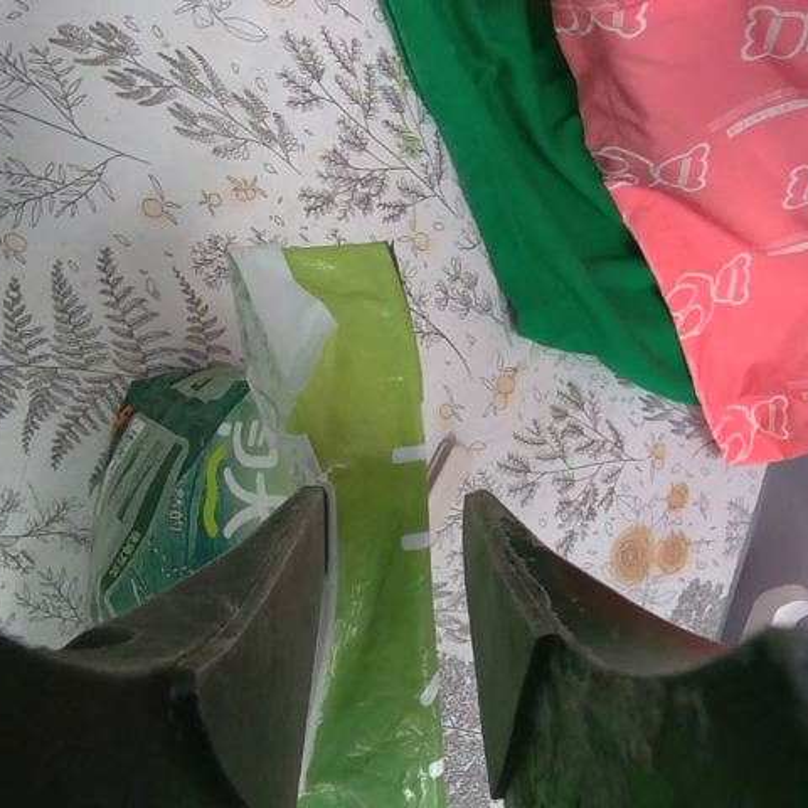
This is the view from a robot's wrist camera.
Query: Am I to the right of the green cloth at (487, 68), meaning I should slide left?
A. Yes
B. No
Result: B.
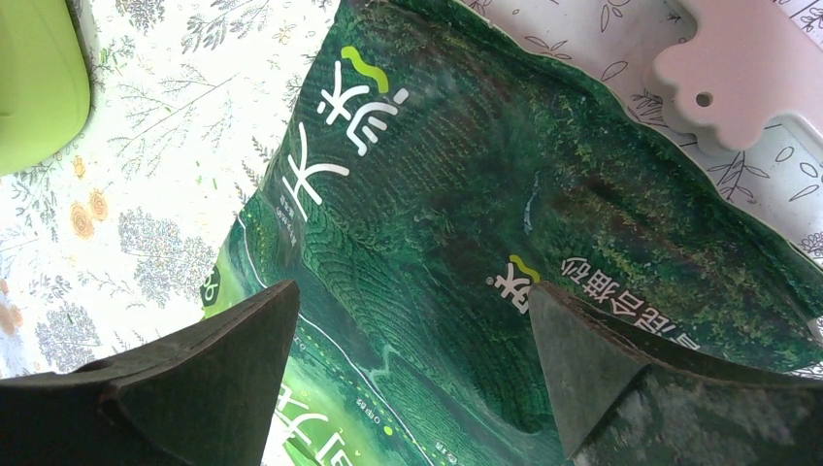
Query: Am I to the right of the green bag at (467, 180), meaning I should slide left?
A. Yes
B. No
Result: B.
